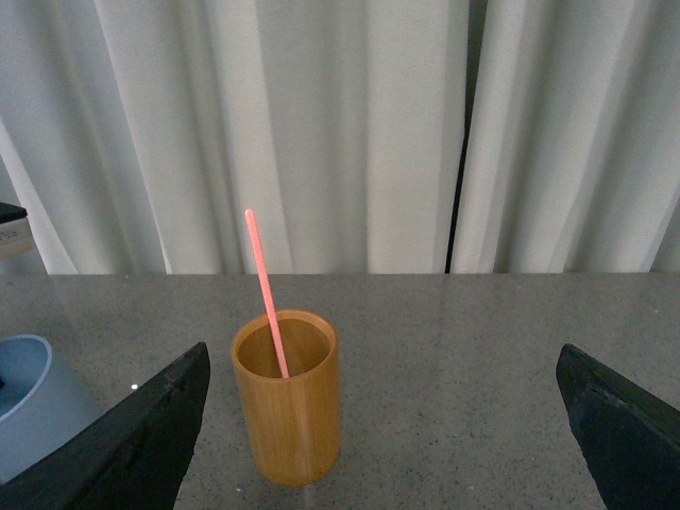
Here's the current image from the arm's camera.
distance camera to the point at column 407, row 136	0.532 metres
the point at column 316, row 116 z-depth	0.532 metres
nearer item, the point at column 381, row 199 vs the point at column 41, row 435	the point at column 41, row 435
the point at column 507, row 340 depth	0.507 metres
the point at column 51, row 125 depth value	0.537 metres
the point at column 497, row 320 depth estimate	0.540 metres
